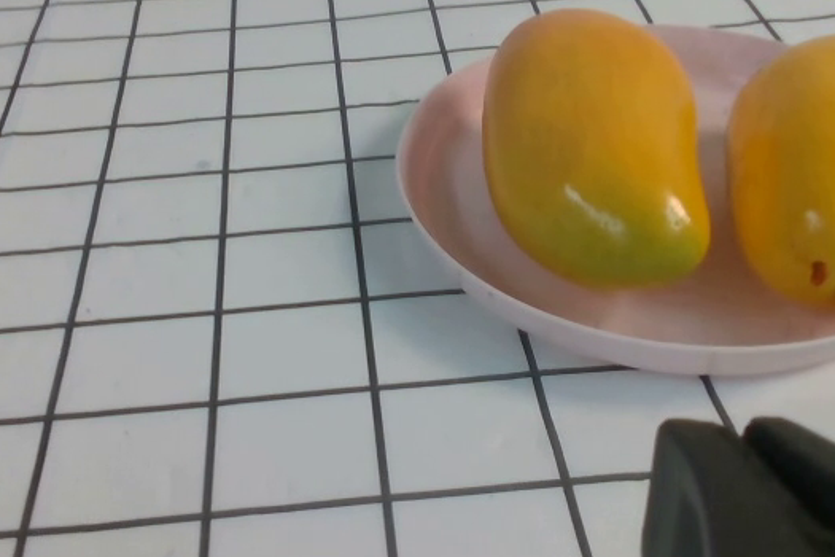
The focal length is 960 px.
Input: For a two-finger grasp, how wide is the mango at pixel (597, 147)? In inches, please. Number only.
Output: 2.5
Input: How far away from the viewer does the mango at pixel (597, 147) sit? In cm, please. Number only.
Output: 27.9
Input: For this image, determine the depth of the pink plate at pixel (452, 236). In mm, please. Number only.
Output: 333
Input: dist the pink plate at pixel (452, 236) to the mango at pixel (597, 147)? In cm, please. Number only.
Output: 6.8
